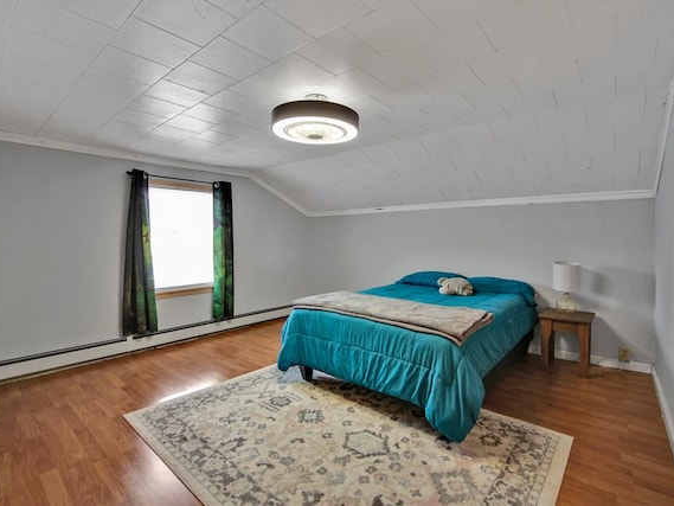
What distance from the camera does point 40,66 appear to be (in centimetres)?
192

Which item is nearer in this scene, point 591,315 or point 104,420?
point 104,420

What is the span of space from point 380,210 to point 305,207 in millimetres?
1461

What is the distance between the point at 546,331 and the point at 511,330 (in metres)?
0.62

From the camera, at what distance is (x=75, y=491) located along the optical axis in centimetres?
175

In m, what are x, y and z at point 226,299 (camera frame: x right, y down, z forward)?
(-1.52, 0.64, 4.68)

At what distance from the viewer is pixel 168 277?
13.9ft

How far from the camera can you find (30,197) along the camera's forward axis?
323 cm

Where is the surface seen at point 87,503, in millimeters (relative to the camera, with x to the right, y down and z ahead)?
(-1226, 1228, 1677)

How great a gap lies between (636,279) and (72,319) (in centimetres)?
554

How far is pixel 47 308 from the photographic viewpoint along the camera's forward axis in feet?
10.9

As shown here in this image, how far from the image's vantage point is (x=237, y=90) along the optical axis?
2.23m

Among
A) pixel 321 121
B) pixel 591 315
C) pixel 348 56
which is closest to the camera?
pixel 348 56

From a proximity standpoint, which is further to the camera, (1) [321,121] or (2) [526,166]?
(2) [526,166]

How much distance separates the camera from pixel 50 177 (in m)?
3.35

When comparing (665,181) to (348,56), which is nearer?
(348,56)

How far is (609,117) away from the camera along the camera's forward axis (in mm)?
2416

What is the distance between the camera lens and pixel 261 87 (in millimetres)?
2179

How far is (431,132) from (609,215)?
197cm

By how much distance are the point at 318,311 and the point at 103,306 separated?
2.52 meters

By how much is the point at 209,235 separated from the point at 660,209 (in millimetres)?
4801

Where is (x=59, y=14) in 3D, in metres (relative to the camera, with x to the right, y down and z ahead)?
(-1.20, -1.03, 1.48)

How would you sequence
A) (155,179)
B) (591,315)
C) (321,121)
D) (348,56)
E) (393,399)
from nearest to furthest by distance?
(348,56) → (321,121) → (393,399) → (591,315) → (155,179)
